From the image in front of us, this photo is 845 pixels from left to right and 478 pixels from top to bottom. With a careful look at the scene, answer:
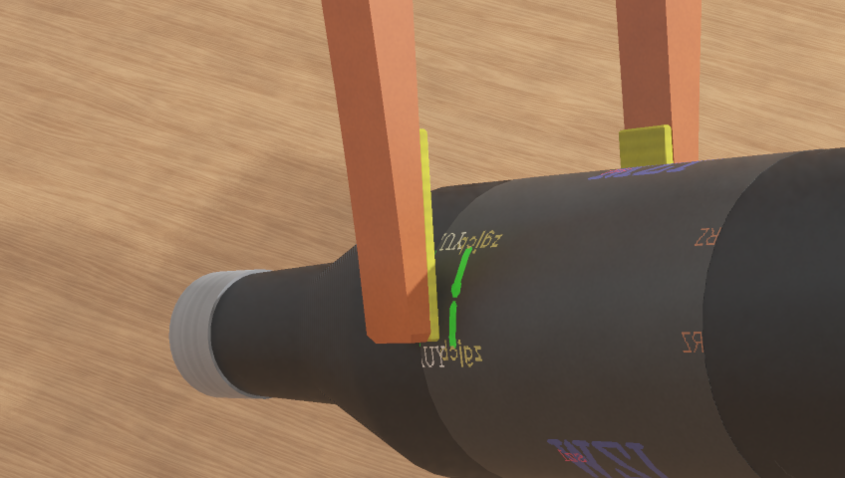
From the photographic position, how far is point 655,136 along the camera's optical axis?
45.1 cm

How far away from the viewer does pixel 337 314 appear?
44.4 cm

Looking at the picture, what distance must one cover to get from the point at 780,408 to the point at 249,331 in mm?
171

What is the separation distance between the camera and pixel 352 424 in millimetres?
1579

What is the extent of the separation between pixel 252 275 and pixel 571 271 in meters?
0.139

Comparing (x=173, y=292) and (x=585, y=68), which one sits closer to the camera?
(x=173, y=292)

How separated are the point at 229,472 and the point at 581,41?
59.9cm

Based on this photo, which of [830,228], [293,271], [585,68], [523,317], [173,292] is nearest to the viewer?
[830,228]

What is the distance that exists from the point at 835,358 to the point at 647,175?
6.8 centimetres

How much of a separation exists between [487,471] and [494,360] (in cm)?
3.5

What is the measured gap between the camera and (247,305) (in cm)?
49.5

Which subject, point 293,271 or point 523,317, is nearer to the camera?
point 523,317

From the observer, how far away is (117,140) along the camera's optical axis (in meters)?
1.863

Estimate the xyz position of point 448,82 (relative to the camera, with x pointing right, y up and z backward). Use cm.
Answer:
(2.3, 13.5, -191.6)

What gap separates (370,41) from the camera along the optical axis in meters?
0.406

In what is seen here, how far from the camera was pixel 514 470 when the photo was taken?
41.8 centimetres

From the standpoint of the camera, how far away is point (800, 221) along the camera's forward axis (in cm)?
34.8

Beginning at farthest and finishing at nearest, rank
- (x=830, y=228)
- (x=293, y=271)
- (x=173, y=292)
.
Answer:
(x=173, y=292) → (x=293, y=271) → (x=830, y=228)

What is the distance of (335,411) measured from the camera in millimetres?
1591

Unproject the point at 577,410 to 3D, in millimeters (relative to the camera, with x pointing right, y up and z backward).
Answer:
(27, -30, -387)

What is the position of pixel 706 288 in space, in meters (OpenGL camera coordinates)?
(0.046, -0.008, -0.358)

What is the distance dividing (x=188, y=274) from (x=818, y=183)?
1.389 metres

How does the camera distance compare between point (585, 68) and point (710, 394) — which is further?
point (585, 68)
